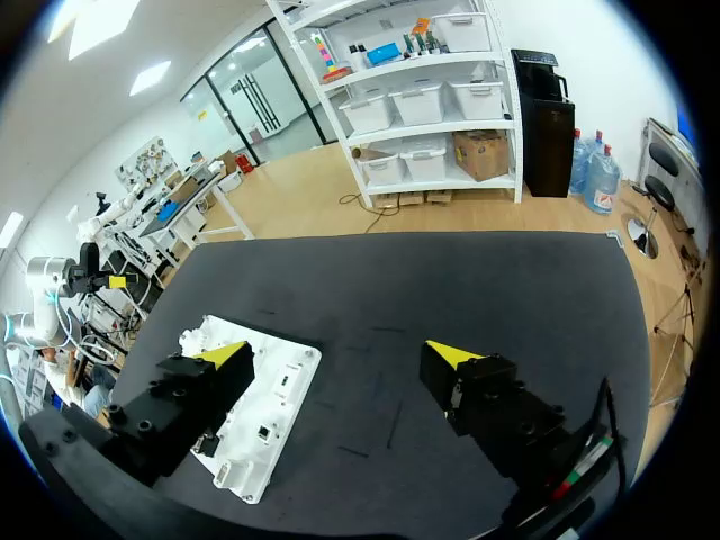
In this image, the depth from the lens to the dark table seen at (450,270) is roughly 31 cm.
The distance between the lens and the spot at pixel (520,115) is 81 cm.
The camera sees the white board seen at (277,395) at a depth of 27 cm.
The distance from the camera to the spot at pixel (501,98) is 79 cm.
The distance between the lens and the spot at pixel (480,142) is 105 cm.
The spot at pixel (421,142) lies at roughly 136 cm from the camera.
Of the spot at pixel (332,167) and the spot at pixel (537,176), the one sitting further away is the spot at pixel (332,167).
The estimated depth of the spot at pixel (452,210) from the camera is 138 cm.
